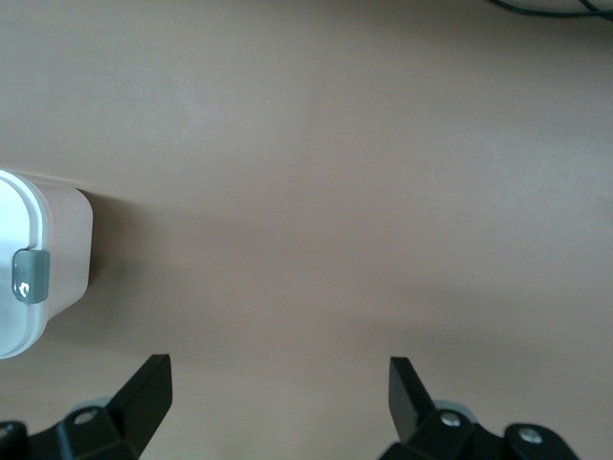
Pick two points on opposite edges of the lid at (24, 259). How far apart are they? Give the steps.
Actual size ≈ 22.0 cm
Endpoints: (24, 179), (24, 349)
Apparent size = 349 - 179 = 170 px
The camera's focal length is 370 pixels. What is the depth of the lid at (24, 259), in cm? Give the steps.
Distance = focal length * actual size / apparent size = 370 * 22.0 / 170 = 47.9 cm
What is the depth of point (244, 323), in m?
0.615
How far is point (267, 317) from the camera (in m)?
0.613
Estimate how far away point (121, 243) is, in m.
0.603
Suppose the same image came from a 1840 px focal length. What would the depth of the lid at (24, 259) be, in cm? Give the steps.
Distance = focal length * actual size / apparent size = 1840 * 22.0 / 170 = 238.1 cm
